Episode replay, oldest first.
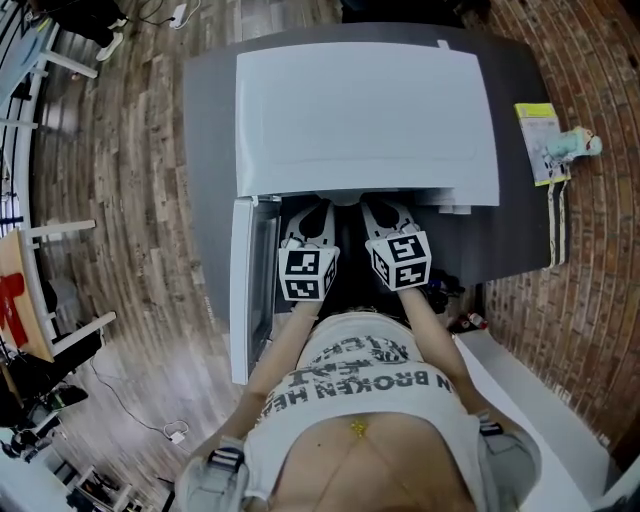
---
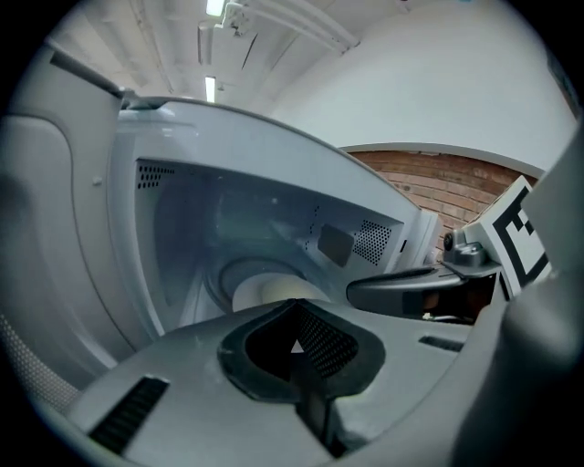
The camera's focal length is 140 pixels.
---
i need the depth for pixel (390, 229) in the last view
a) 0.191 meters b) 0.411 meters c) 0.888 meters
a)
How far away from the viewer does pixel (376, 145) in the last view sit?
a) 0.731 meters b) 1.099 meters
a)
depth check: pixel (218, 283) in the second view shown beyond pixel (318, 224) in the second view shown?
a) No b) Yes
a)
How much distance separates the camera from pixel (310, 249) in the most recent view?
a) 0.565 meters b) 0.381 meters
b)
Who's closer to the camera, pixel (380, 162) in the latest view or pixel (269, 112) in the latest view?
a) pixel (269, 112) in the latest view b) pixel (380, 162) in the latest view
b)
